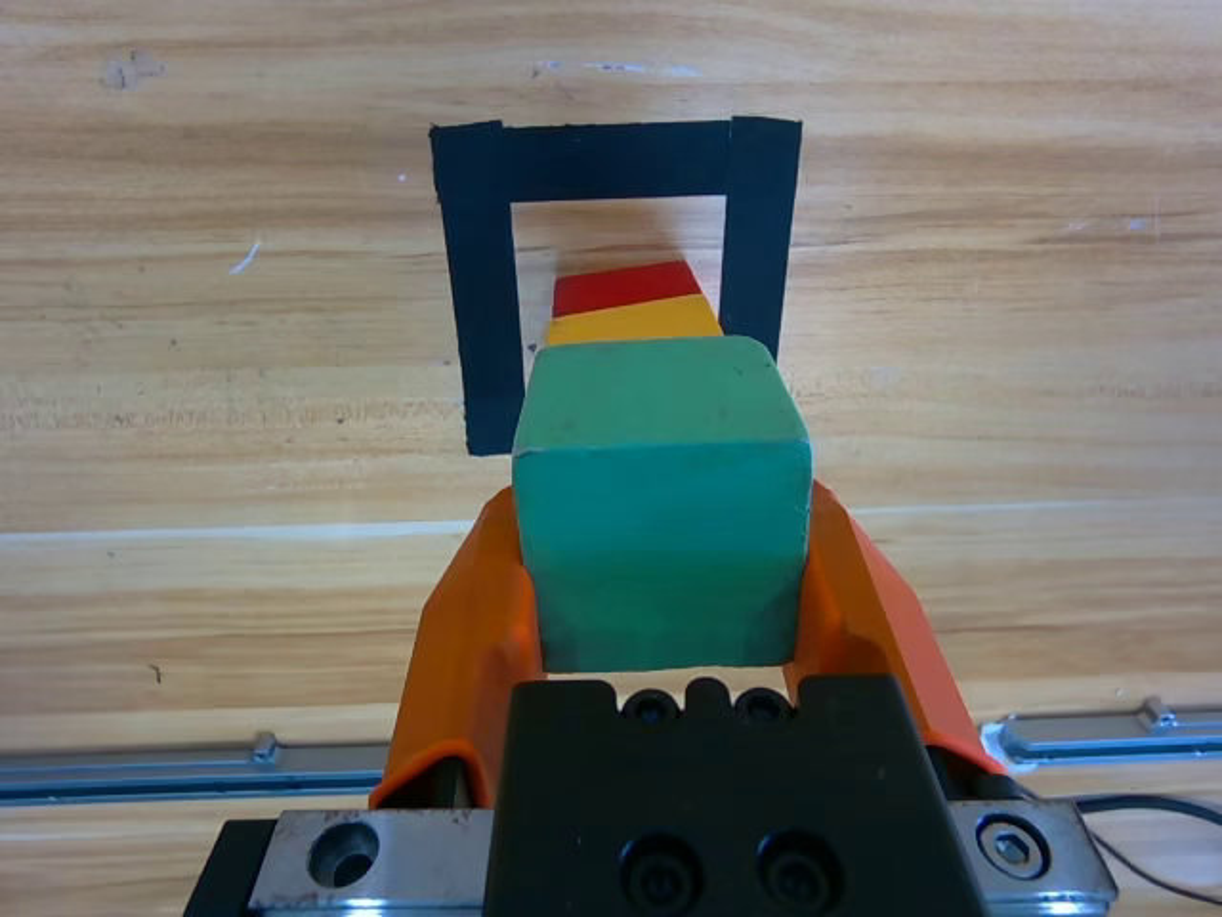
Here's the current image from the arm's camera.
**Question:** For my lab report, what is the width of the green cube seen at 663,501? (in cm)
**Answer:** ~4.2 centimeters

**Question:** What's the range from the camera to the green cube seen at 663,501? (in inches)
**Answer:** ~4.2 inches

